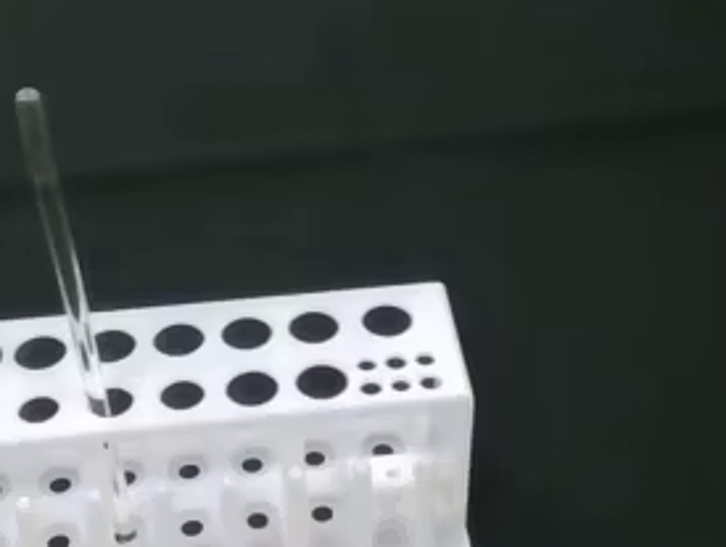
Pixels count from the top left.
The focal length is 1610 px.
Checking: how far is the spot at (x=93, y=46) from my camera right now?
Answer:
99.7 cm.
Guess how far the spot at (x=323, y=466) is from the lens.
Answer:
66.8 cm.
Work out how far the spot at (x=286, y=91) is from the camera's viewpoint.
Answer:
96.4 cm.
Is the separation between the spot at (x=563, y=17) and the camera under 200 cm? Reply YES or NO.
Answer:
YES.
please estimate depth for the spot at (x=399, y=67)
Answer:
98.5 cm.
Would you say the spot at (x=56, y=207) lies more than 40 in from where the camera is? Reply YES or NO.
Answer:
NO.
